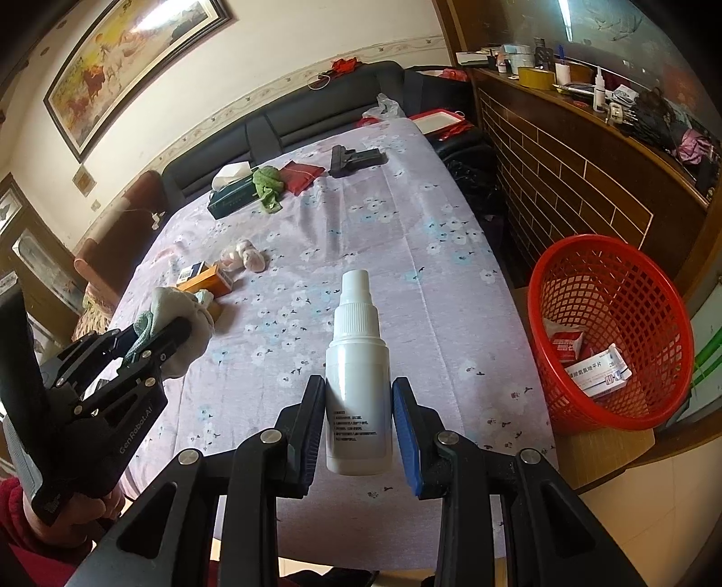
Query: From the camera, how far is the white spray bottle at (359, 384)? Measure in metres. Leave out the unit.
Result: 0.107
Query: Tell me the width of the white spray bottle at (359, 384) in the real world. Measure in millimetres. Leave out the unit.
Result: 27
